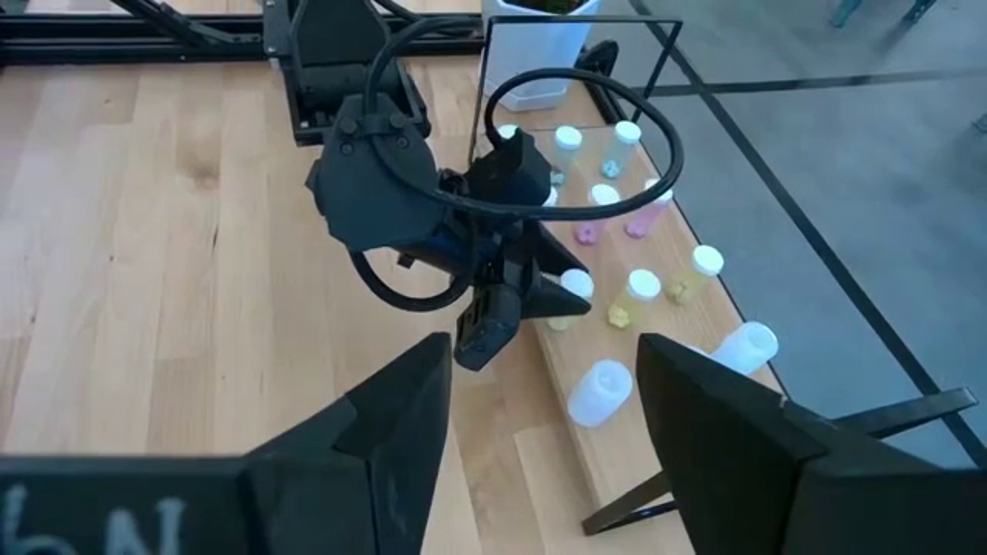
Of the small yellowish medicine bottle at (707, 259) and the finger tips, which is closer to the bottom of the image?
the finger tips
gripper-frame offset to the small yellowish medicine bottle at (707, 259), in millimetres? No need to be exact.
right: 172 mm / down: 86 mm / forward: 306 mm
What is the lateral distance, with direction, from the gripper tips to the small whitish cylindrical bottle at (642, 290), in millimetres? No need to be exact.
right: 108 mm
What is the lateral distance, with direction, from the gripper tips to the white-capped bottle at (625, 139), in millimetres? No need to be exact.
right: 124 mm
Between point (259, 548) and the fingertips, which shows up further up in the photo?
the fingertips
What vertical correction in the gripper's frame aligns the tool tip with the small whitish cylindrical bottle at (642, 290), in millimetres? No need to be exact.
down: 100 mm
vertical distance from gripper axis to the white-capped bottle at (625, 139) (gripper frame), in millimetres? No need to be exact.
up: 1 mm
